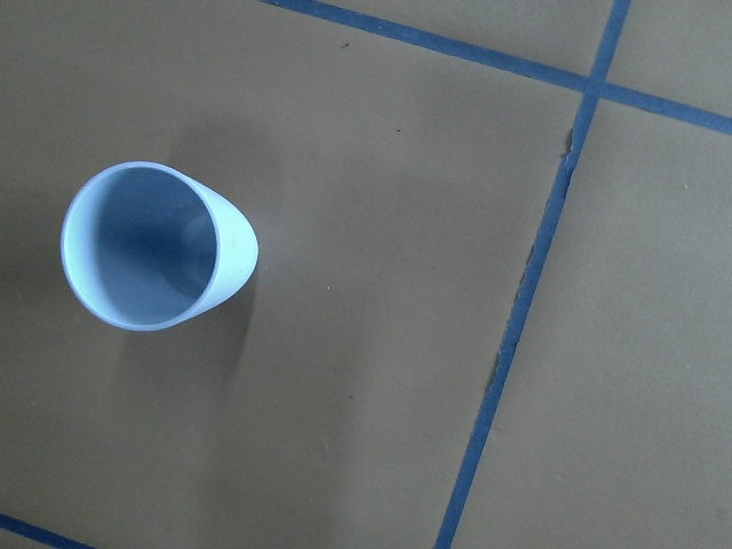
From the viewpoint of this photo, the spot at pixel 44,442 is thirty-six centimetres away.
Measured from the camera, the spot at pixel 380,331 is thirty-five centimetres away.
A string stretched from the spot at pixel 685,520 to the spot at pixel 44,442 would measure forty-three centimetres.
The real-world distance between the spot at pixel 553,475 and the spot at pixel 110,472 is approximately thirty centimetres.
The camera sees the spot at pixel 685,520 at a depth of thirty-four centimetres.
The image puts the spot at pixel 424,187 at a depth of thirty-four centimetres.
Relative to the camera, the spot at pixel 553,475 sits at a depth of thirty-four centimetres.
